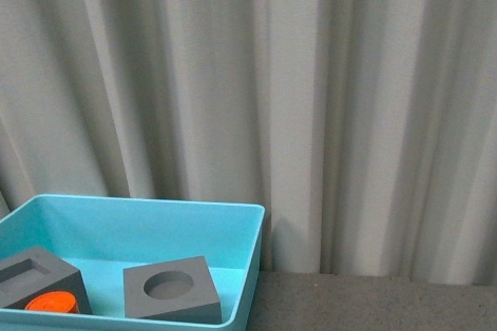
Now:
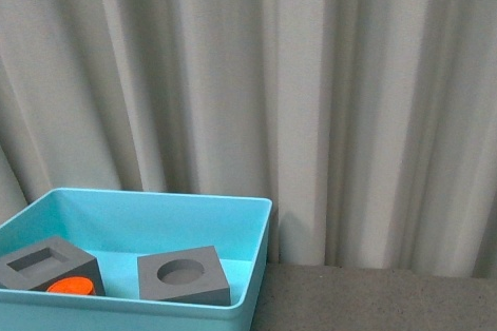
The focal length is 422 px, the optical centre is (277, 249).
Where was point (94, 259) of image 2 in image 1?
[77, 272]
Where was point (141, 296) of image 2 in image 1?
[127, 313]
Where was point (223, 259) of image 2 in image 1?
[213, 269]
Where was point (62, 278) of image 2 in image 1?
[43, 293]
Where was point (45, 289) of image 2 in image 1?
[25, 305]
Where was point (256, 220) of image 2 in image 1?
[248, 228]
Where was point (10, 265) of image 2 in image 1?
out of view
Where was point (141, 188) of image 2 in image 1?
[128, 194]
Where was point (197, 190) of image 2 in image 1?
[187, 196]
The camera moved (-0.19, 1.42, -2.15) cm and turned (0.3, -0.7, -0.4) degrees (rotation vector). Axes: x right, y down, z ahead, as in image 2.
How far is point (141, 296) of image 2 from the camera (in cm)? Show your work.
Same point in image 1: (127, 313)
Lens distortion: small
With the camera's turn undone = (127, 313) rotated by (-0.3, 0.7, 0.4) degrees = (132, 314)
Shift in y = 314 - 296 = 18 px
Pixels from centre = 314 - 249 = 65 px
Depth = (focal length * move down - pixels from centre * move ahead) / shift = (422 * 1.42 - 65 * (-2.15)) / 18 = (599.24 - (-139.75)) / 18 = 738.99 / 18 = 41.1 cm
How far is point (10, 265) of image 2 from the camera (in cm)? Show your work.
Same point in image 1: out of view, so can't triangulate
Estimated depth ~ 47.1 cm
